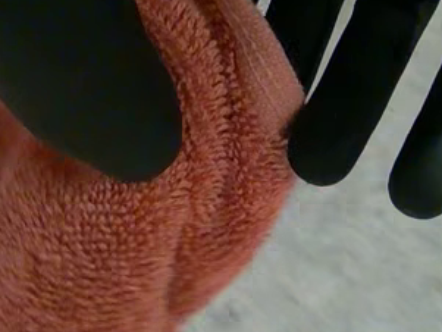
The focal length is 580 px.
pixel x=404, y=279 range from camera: 533 millimetres
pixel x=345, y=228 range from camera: 562 millimetres
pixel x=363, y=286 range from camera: 546 millimetres
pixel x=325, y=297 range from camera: 559 millimetres
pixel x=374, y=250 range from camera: 547 millimetres
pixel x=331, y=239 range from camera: 566 millimetres
